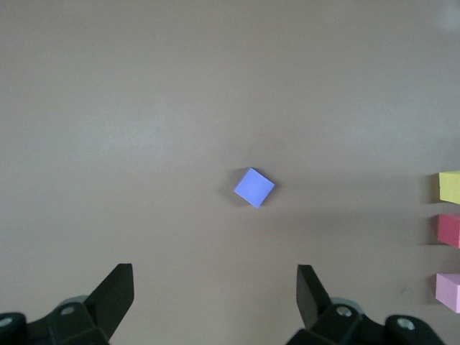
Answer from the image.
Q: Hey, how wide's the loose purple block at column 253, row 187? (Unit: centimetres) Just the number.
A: 6.6
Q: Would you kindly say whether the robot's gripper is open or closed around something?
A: Open, holding nothing
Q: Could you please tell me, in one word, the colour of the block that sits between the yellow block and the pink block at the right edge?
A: Red
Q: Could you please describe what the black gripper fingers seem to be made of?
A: They seem to be made of black plastic, with metal screws or bolts.
